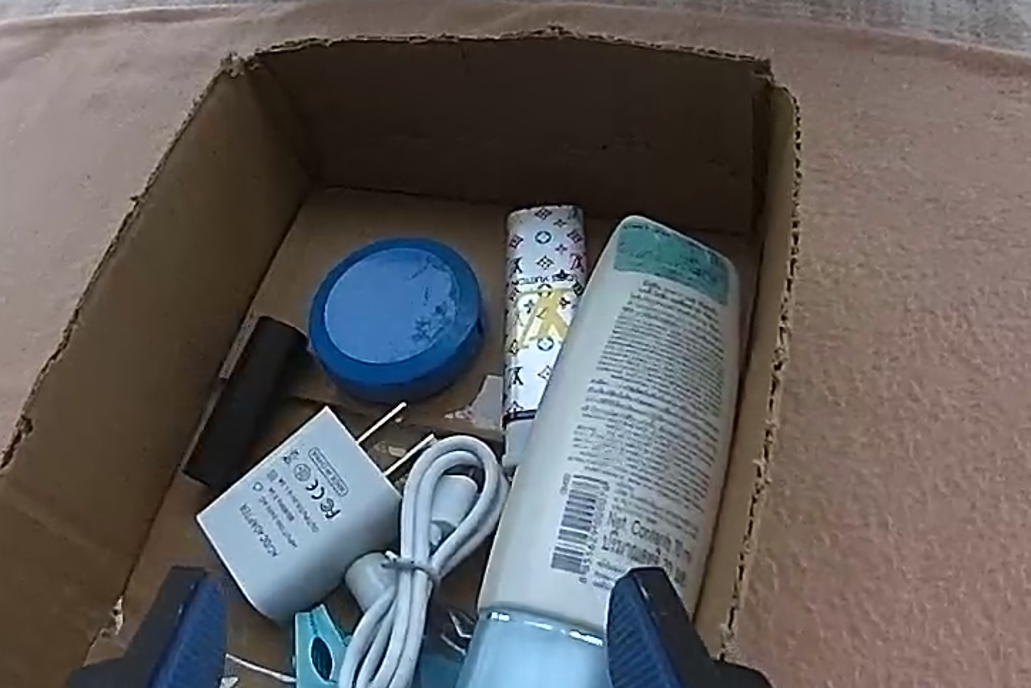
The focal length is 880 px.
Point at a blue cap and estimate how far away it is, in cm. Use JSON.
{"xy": [397, 311], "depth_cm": 24.0}
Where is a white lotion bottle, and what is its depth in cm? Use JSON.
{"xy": [619, 478], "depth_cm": 17.8}
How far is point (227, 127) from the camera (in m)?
0.254
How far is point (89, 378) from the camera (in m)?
0.224
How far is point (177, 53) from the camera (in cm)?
37.6
